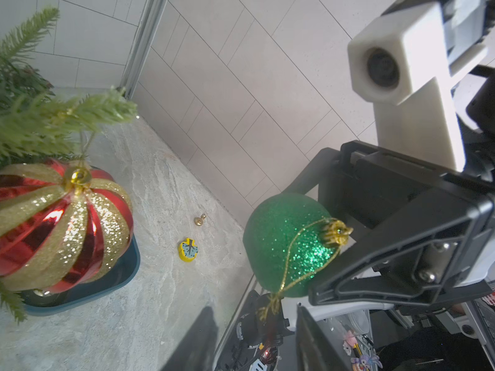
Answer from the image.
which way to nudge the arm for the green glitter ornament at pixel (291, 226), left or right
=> That's right.
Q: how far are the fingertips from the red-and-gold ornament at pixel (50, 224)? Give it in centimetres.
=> 10.5 cm in a straight line.
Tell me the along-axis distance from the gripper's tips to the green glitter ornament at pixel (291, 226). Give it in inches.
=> About 1.2 in, forward only.
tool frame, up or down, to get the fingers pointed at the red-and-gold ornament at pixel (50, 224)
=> The gripper should go up.
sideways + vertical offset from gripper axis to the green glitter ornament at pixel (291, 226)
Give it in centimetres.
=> Move 1.9 cm right and 2.2 cm up.
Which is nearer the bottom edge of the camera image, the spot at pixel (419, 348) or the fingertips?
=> The spot at pixel (419, 348) is closer to the bottom edge than the fingertips.
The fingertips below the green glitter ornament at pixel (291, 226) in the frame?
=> Yes.
